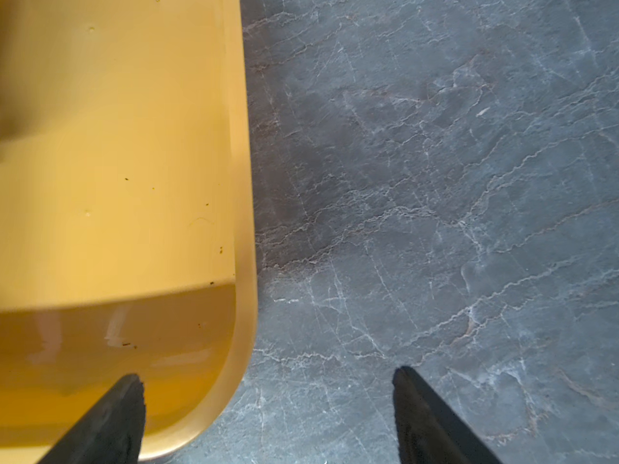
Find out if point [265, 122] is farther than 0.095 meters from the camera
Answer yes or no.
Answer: Yes.
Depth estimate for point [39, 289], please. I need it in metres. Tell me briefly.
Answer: Roughly 0.198 meters.
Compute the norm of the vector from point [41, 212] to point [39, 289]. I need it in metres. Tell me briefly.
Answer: About 0.050 meters apart.
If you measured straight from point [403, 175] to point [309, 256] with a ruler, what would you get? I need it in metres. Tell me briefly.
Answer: Close to 0.073 meters.
